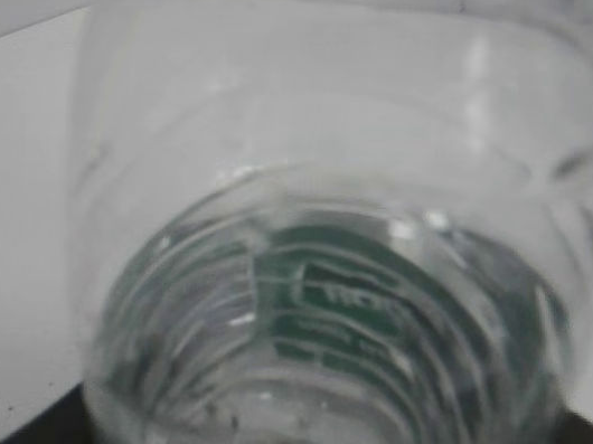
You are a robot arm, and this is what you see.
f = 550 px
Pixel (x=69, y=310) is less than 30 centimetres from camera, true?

yes

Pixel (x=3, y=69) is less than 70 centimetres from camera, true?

yes

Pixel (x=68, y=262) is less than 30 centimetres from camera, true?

yes

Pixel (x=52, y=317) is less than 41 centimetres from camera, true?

yes

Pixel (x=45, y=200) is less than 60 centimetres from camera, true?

yes

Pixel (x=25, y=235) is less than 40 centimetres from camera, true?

yes

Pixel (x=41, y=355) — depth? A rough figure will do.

In camera coordinates, pixel (x=41, y=355) has a depth of 17 centimetres.

